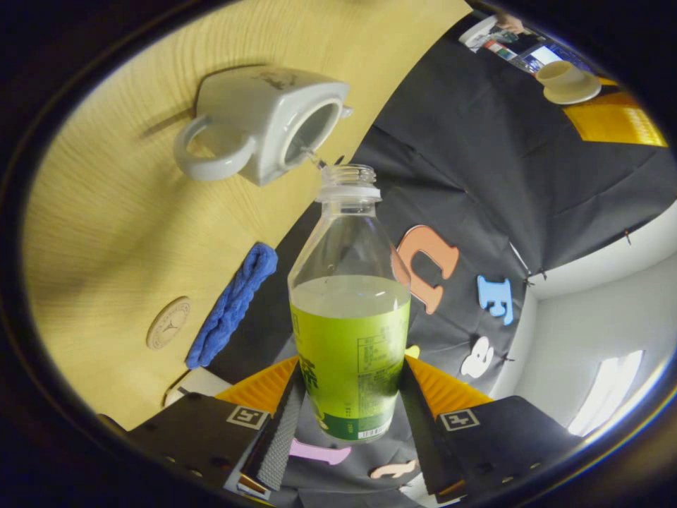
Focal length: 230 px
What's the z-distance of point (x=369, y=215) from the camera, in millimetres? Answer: About 101 millimetres
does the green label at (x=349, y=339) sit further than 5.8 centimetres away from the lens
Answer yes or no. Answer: Yes
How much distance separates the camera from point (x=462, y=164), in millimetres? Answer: About 807 millimetres
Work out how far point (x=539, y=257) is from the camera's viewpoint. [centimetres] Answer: About 103.8 centimetres
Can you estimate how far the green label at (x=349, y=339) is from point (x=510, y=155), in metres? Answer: About 0.957 metres
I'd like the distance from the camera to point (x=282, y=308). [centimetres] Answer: About 60.8 centimetres
